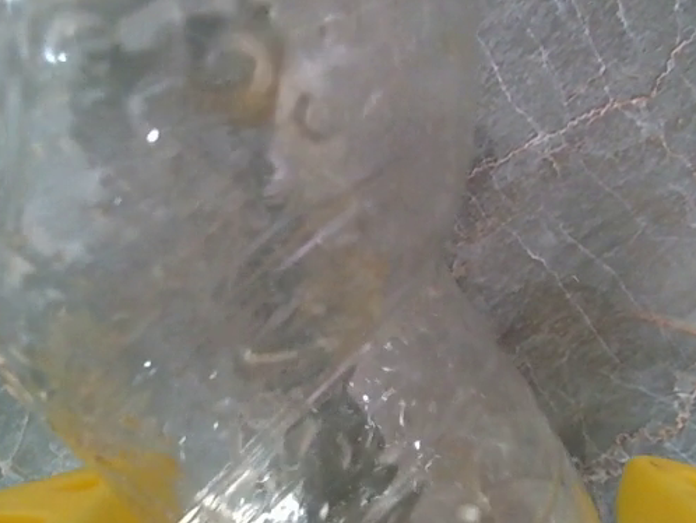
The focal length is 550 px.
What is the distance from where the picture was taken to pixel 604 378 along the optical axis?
0.11 m

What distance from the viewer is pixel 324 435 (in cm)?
6.6

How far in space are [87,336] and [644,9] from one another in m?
0.10

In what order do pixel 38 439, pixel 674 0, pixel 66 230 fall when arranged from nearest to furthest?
pixel 66 230, pixel 674 0, pixel 38 439

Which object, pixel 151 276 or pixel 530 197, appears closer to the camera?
pixel 151 276

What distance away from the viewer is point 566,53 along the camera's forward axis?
0.10m

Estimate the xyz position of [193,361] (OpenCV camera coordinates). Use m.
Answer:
(-0.019, 0.012, 0.068)

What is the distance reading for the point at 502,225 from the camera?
10.5cm

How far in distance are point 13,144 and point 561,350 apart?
0.10 meters

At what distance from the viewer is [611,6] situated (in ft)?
0.32

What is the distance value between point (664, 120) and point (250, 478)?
94 millimetres

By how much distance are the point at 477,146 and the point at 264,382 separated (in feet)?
0.20

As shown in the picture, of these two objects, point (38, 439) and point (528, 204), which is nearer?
point (528, 204)

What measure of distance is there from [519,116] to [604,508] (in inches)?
3.30

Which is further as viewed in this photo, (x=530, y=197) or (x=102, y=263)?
(x=530, y=197)

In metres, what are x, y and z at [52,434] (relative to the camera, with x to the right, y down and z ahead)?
(-0.064, 0.038, 0.123)

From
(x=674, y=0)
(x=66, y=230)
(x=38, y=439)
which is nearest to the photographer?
(x=66, y=230)

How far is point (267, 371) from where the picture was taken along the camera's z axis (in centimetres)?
6.9

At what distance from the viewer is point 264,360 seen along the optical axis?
0.07 metres

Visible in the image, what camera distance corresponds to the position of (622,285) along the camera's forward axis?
0.10 m

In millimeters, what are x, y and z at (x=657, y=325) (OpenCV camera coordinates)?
(62, 13, 104)

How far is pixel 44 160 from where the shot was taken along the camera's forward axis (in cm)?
6.3
